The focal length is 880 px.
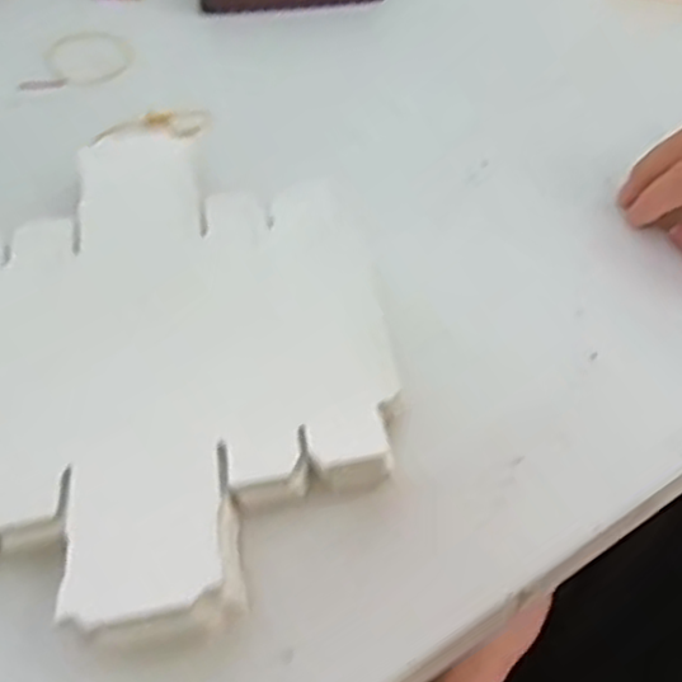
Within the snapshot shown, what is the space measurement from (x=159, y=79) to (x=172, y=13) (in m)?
0.064

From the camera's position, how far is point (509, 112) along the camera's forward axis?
0.482 metres

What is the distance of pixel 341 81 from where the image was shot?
0.498 m

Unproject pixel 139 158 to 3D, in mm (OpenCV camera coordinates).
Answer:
(-94, -85, 431)

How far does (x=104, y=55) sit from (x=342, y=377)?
280 mm

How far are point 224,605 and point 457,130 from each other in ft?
0.950

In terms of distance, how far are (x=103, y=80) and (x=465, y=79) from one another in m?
0.198

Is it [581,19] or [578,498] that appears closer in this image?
[578,498]

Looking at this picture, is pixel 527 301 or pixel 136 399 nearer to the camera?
pixel 136 399

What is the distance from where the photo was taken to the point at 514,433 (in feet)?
1.121

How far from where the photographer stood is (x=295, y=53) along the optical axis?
518mm

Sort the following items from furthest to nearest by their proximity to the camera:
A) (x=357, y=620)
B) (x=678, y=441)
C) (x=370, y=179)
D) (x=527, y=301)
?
(x=370, y=179), (x=527, y=301), (x=678, y=441), (x=357, y=620)

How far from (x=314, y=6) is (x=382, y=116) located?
0.387ft

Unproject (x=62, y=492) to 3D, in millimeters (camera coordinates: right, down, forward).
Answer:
(-97, 53, 314)

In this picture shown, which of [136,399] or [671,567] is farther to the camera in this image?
[671,567]

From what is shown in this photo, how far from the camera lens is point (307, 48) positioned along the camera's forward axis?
52.2 cm

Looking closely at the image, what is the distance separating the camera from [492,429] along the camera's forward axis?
342mm

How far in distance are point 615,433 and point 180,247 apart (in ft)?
0.665

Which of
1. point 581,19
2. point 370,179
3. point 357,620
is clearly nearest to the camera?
point 357,620

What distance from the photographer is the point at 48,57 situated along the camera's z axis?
0.520 m

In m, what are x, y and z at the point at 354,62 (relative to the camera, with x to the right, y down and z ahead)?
(0.009, -0.156, 0.513)

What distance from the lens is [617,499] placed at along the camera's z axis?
0.324 metres

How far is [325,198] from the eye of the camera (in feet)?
1.373
